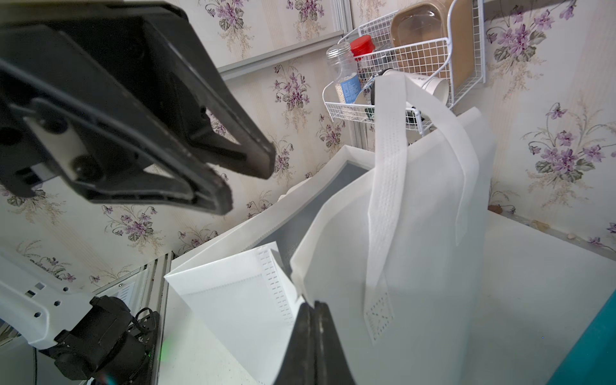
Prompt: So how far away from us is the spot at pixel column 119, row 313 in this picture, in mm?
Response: 348

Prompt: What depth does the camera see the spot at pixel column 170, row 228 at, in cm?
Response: 65.4

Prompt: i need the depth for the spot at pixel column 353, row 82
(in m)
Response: 0.507

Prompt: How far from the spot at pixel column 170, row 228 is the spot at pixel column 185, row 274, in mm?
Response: 616

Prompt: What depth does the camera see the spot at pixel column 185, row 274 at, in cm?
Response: 14.3

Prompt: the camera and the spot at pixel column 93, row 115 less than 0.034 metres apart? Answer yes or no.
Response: no

